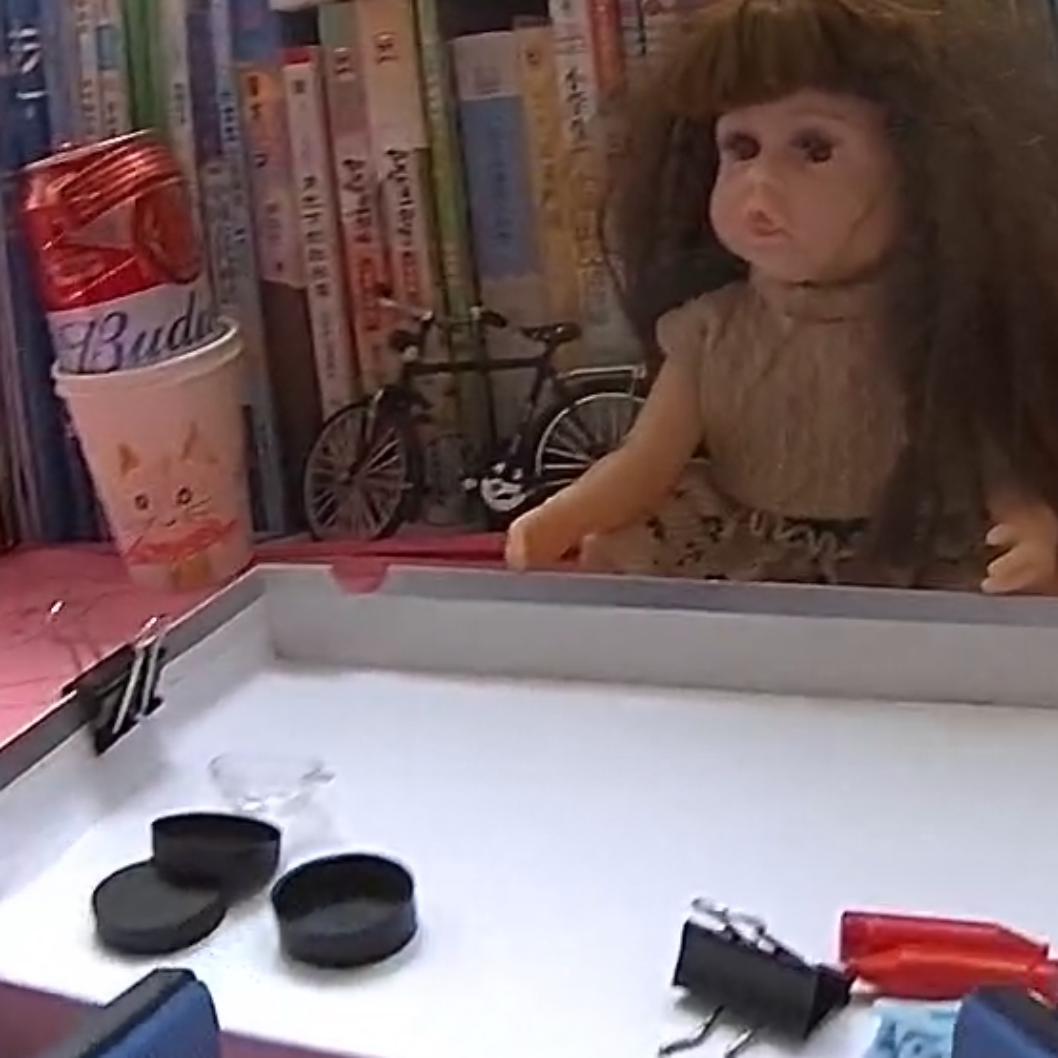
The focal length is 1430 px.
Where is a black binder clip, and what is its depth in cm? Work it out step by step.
Location: (748, 982)
Endpoints: (673, 983), (810, 1035)
Size in the image = sqrt((810 - 673)^2 + (1035 - 983)^2) = 147 px
True size: about 3.1 cm
Depth = focal length * true size / size in the image = 1430 * 3.1 / 147 = 30.2 cm
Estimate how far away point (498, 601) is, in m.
0.451
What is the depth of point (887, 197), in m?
0.422
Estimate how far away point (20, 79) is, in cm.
54.7
